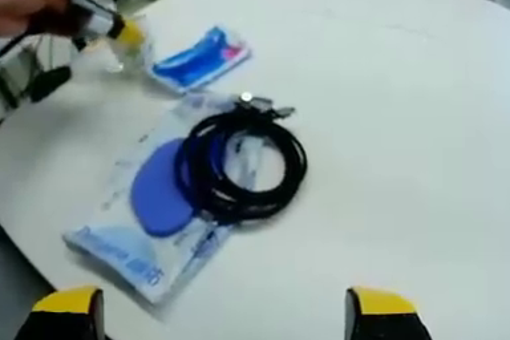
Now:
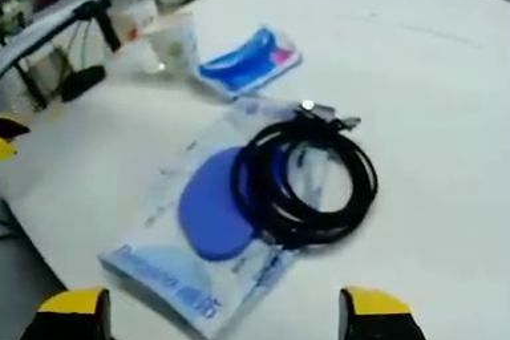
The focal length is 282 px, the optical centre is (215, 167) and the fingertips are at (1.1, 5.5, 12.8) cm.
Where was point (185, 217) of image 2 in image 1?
[135, 200]
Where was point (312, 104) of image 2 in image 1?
[251, 96]
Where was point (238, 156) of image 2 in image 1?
[181, 145]
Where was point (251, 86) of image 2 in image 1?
[200, 82]
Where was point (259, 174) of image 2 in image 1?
[199, 161]
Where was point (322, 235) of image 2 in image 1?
[253, 212]
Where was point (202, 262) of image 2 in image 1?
[149, 238]
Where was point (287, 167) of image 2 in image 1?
[225, 153]
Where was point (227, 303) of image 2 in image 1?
[169, 272]
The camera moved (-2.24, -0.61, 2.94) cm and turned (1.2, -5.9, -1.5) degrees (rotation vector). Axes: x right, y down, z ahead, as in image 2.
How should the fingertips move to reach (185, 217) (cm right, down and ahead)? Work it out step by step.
Match in image 1: (135, 200)
Lens distortion: too large to triangulate
Depth ≈ 21.1 cm
Right of the camera = (x - centre x) · depth / focal length = (185 - 215) · 21.1 / 282 = -2.2 cm
Down from the camera = (y - centre y) · depth / focal length = (217 - 167) · 21.1 / 282 = 3.7 cm
Offset = (right, down, depth) - fingertips = (-2.2, 3.7, 21.1) - (1.1, 5.5, 12.8) = (-3.3, -1.8, 8.3) cm
Is that point where the fingertips would close? no
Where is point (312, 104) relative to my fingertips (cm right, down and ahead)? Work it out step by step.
Match in image 1: (251, 96)
Lens distortion: too large to triangulate
Depth ≈ 24.0 cm
Right of the camera ≈ 8.8 cm
Down from the camera ≈ -5.7 cm
Offset = (right, down, depth) - fingertips = (8.8, -5.7, 24.0) - (1.1, 5.5, 12.8) = (7.7, -11.2, 11.2) cm
Is that point where the fingertips would close? no
